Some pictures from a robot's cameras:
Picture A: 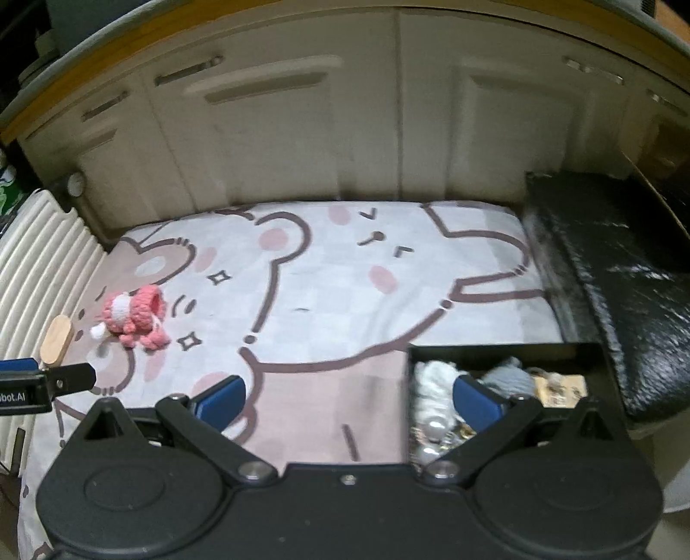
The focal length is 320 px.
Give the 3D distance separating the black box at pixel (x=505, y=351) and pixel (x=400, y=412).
4.4 inches.
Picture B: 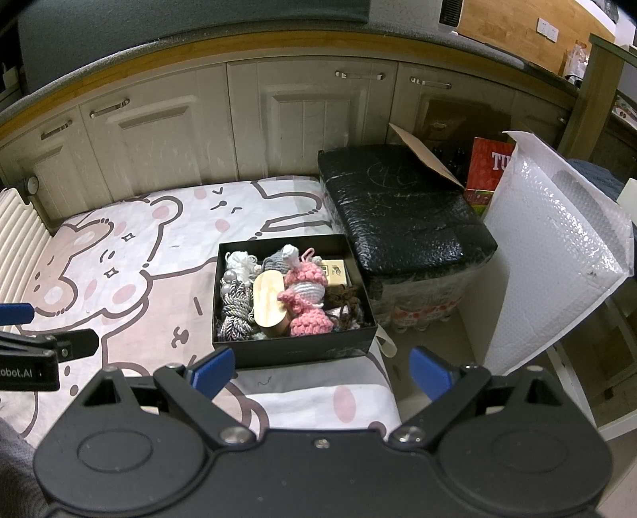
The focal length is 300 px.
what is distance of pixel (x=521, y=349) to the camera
17.0 inches.
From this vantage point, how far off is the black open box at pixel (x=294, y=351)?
14.0 inches.
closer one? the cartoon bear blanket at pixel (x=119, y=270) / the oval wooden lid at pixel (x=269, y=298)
The oval wooden lid.
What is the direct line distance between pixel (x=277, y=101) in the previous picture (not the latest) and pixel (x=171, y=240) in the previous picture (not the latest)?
11.2 inches.
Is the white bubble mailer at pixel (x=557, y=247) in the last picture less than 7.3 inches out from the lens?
No.
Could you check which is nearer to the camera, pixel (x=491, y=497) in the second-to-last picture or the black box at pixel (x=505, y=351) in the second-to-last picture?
Pixel (x=491, y=497) in the second-to-last picture.
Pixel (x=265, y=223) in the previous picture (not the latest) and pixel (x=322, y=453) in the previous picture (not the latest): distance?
13.4 inches.
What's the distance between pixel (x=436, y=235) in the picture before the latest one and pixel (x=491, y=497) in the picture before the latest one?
16.1 inches.
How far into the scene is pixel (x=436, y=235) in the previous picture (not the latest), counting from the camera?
16.7 inches.
